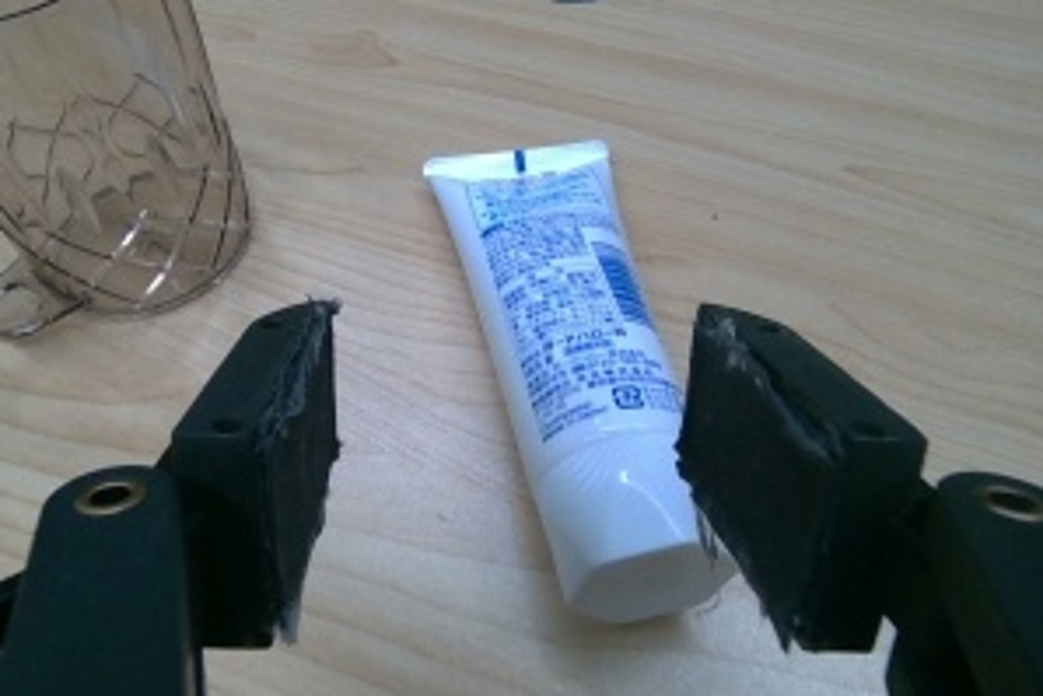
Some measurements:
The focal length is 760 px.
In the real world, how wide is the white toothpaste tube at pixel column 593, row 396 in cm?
3.8
